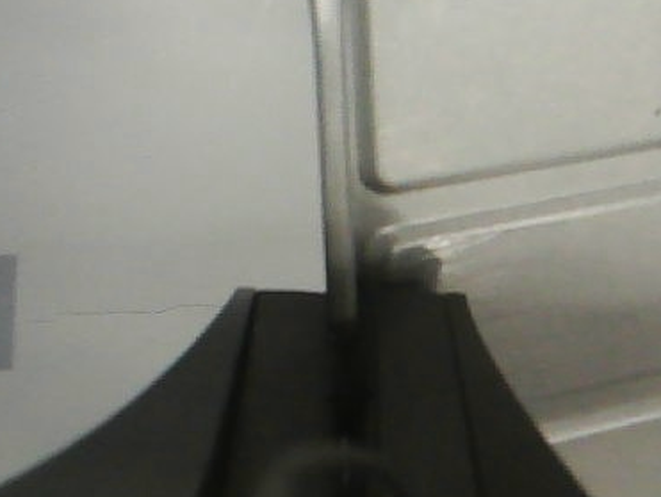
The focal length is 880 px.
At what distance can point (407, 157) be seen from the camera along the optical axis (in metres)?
0.129

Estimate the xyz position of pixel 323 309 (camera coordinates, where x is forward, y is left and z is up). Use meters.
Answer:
(0.113, 0.001, -0.008)

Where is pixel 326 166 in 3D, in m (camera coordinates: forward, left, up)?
(0.121, 0.000, 0.011)

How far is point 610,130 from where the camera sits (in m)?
0.143

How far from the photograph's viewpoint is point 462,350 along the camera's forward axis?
4.07 inches

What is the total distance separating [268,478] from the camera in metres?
0.084

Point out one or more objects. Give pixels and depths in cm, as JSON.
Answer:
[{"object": "silver tray", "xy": [636, 43], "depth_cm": 13.9}]

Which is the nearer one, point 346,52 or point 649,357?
point 346,52

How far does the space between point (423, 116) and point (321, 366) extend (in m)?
0.045

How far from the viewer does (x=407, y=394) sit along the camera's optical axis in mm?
92

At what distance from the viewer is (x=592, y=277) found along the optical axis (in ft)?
0.524

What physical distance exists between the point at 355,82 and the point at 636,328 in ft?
0.266

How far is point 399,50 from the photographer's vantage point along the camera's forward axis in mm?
125

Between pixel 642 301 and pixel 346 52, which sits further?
pixel 642 301

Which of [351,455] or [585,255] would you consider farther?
[585,255]

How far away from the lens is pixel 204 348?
0.101 m
